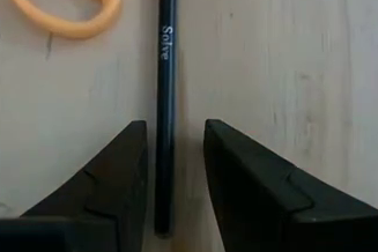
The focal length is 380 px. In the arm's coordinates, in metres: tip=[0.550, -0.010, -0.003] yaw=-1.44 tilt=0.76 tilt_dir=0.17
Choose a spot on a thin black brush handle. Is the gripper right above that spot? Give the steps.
Thin black brush handle: at (163, 45)
Going straight down, the gripper lands at: (183, 147)
Error right in the picture ≈ -0.005 m
Error up in the picture ≈ 0.031 m
Picture right, in the arm's axes = (cos(yaw), sin(yaw)) = (cos(-1.44), sin(-1.44)) = (0.130, -0.991)
Picture up, in the arm's axes = (-sin(yaw), cos(yaw)) = (0.991, 0.130)
Move = error right × picture right + error up × picture up = -0.005 × (0.130, -0.991) + 0.031 × (0.991, 0.130) = (0.030, 0.009) m
Goal = tip + move = (0.550, -0.010) + (0.030, 0.009) = (0.580, -0.001) m
Length of the move = √(0.030² + 0.009²) = 0.031 m
Lined up (within 0.02 m)? 0.031 ≥ 0.02, so no
